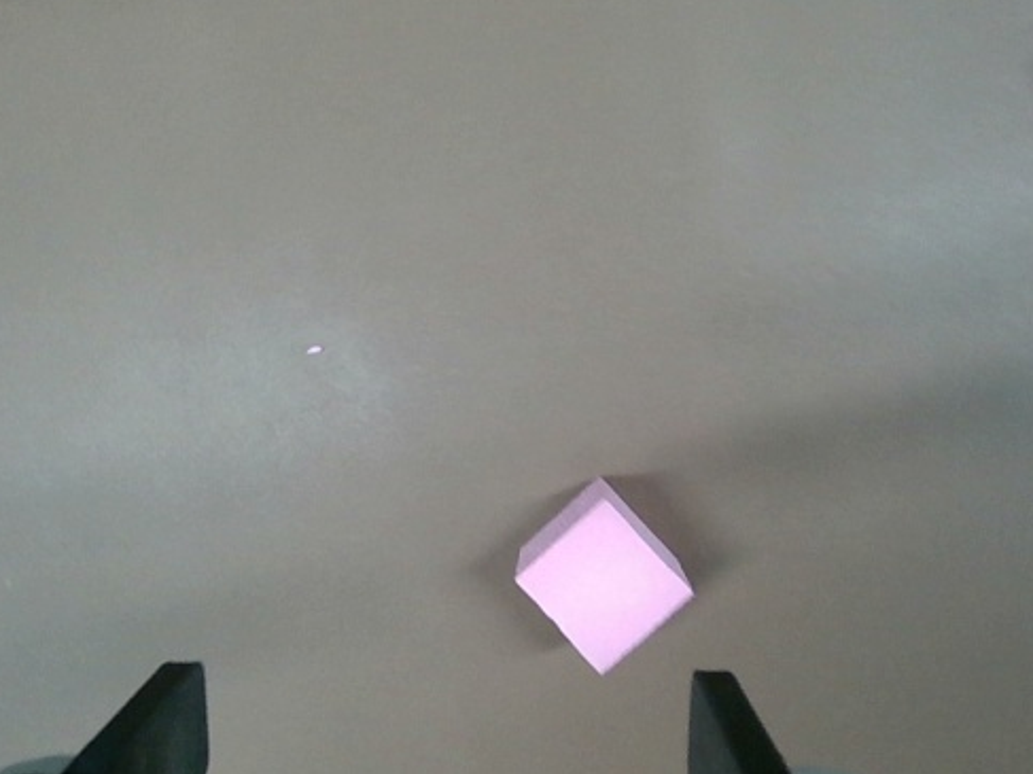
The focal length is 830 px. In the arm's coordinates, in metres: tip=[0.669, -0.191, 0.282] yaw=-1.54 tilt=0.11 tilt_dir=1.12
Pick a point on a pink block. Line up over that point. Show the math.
Pink block: pixel (601, 573)
Where the gripper would land: (533, 494)
Error right in the picture ≈ 0.035 m
Error up in the picture ≈ -0.029 m
Picture right, in the arm's axes = (cos(yaw), sin(yaw)) = (cos(-1.54), sin(-1.54)) = (0.031, -1.000)
Picture up, in the arm's axes = (-sin(yaw), cos(yaw)) = (1.000, 0.031)
Move = error right × picture right + error up × picture up = 0.035 × (0.031, -1.000) + (-0.029) × (1.000, 0.031) = (-0.028, -0.036) m
Target = tip + move = (0.669, -0.191) + (-0.028, -0.036) = (0.641, -0.227) m
Length of the move = √((-0.028)² + (-0.036)²) = 0.046 m
Lined up already (within 0.02 m)? 0.046 ≥ 0.02, so no
